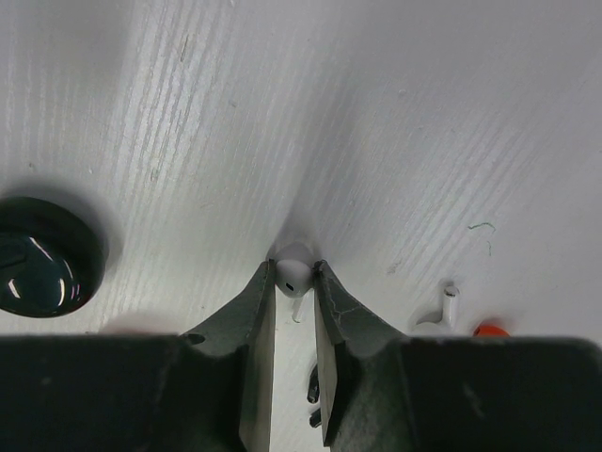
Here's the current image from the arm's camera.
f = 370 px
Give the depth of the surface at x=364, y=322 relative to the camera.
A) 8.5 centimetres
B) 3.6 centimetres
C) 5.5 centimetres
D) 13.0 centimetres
A
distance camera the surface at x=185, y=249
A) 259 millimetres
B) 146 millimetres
B
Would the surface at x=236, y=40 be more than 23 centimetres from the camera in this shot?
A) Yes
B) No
B
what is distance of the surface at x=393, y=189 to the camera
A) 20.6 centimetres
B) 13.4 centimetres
B
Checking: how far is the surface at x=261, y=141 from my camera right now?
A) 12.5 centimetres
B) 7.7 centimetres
A
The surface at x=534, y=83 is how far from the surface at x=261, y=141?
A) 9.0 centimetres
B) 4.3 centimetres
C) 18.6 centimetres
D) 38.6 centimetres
A
